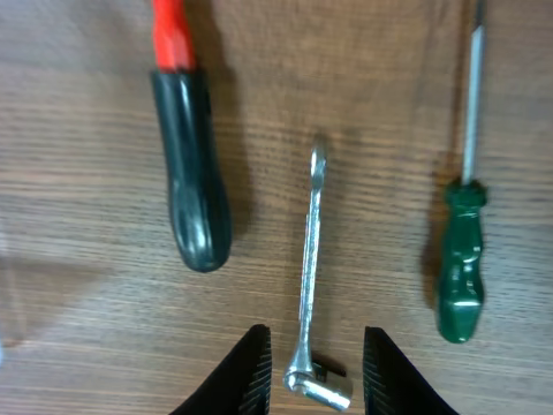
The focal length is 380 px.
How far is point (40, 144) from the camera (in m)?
0.14
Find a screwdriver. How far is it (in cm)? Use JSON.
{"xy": [197, 195], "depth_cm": 13.0}
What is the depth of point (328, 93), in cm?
13.3
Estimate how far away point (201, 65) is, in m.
0.13
